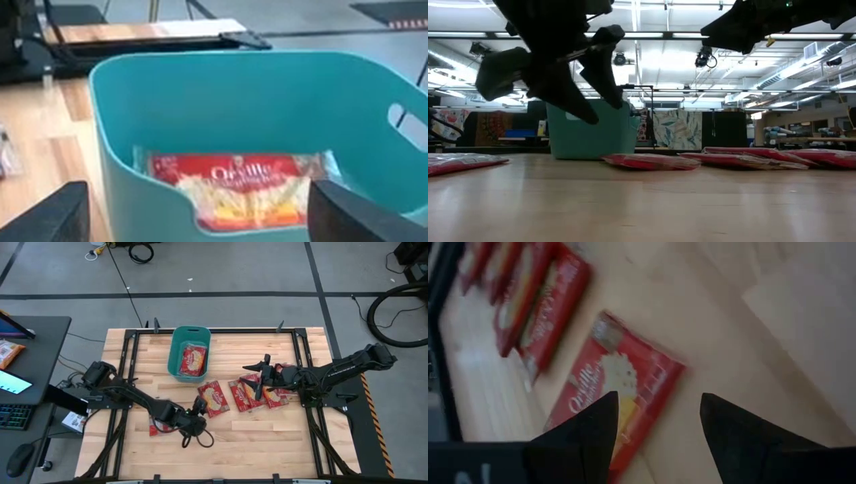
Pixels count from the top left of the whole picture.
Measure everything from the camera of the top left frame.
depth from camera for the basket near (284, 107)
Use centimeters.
roughly 51.8 cm
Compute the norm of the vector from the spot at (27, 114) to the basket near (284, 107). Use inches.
roughly 11.2 in
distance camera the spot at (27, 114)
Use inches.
roughly 22.2 in
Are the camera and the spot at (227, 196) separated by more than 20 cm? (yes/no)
yes
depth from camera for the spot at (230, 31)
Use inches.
roughly 33.2 in
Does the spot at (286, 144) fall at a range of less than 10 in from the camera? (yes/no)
no
